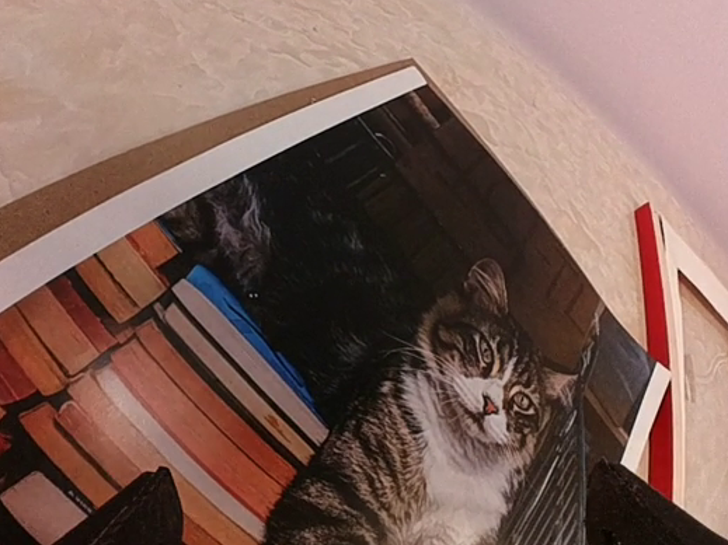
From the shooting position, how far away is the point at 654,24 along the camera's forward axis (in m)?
0.421

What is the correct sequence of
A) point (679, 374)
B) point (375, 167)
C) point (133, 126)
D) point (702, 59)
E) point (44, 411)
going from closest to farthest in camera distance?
point (44, 411)
point (133, 126)
point (375, 167)
point (679, 374)
point (702, 59)

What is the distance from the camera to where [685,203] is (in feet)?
1.853

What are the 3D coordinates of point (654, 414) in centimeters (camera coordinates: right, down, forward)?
(20.4, 10.2, 30.0)

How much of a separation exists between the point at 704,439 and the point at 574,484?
0.219 meters

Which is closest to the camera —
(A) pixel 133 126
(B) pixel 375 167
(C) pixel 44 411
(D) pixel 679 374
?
(C) pixel 44 411

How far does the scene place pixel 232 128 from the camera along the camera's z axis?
22.4cm

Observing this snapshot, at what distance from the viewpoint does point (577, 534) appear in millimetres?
225

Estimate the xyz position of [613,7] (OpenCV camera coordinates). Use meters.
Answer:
(0.262, -0.278, 0.424)

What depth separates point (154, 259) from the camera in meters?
0.178

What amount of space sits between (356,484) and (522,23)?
0.488 m

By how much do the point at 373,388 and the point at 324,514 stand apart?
0.058m

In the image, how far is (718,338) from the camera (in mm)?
451

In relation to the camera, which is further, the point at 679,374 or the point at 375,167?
the point at 679,374

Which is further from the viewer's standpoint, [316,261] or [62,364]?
[316,261]

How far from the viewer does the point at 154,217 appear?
18.5 centimetres

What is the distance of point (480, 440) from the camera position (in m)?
0.222

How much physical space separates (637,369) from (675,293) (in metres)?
0.141

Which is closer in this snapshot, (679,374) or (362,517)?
(362,517)

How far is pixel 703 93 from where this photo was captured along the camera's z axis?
1.492 ft

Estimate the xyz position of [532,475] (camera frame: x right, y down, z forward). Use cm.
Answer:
(8.5, 10.4, 22.8)

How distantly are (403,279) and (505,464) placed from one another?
0.105 meters

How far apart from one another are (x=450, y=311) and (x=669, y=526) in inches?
7.26
